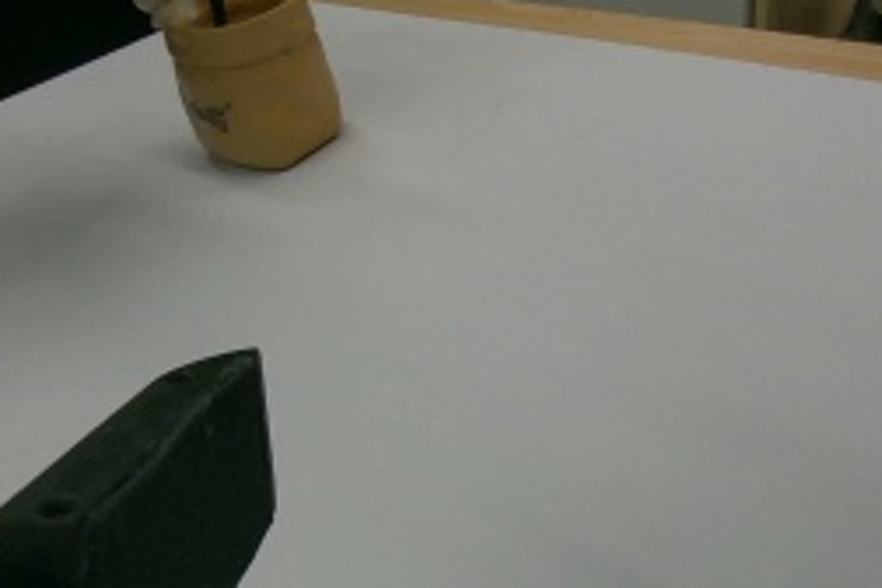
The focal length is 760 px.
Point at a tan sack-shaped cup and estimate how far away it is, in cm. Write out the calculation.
Position in the image: (260, 96)
Opposite edges: (182, 99), (325, 51)
Span in the image = √((325 − 182)² + (99 − 51)²) = 151 px
Physical span ≈ 7.6 cm
Depth = focal length × physical span ÷ span in the image = 760 × 7.6 ÷ 151 = 38.3 cm
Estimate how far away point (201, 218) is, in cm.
36.9
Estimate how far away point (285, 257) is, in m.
0.334
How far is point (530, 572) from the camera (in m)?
0.203
